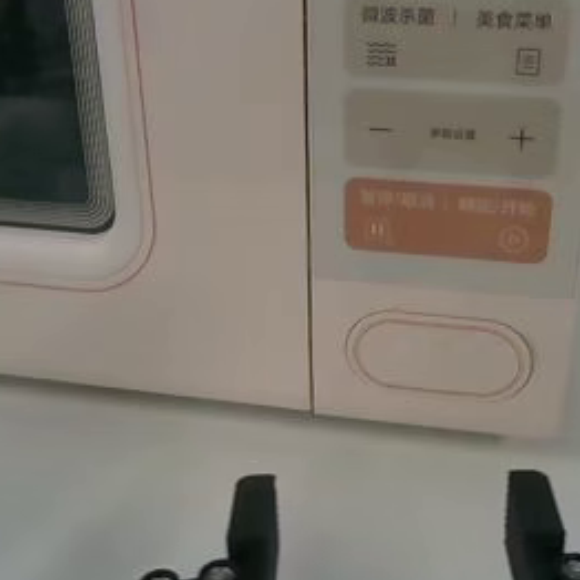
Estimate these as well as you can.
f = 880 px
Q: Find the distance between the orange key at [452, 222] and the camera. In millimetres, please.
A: 249 millimetres
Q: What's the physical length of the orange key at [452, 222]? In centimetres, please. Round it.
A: 6 centimetres
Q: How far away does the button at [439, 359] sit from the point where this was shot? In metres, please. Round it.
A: 0.27 metres
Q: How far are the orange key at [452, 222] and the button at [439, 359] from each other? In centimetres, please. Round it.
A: 5 centimetres
